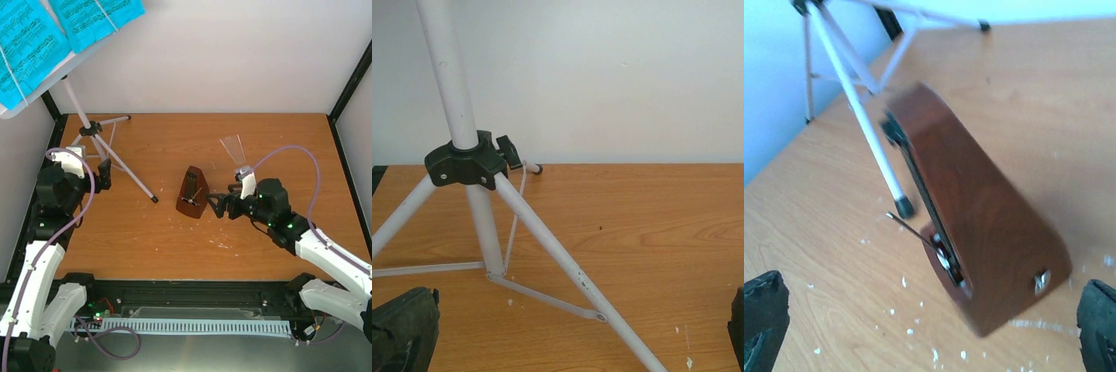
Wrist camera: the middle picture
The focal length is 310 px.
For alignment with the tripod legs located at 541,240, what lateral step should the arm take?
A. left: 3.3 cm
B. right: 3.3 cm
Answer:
A
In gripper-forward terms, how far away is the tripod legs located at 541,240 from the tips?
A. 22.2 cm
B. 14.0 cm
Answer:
B
